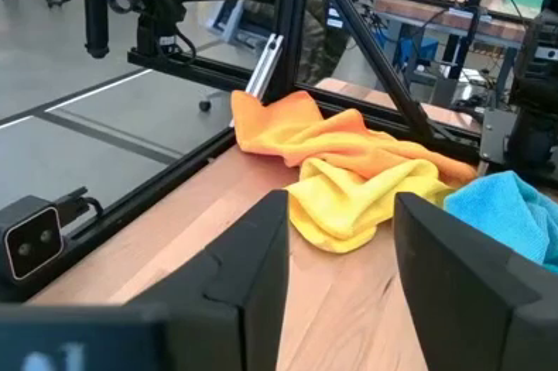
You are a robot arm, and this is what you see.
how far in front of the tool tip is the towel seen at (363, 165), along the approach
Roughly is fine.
33 cm

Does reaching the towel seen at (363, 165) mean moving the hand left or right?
right

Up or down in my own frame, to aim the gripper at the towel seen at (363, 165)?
down

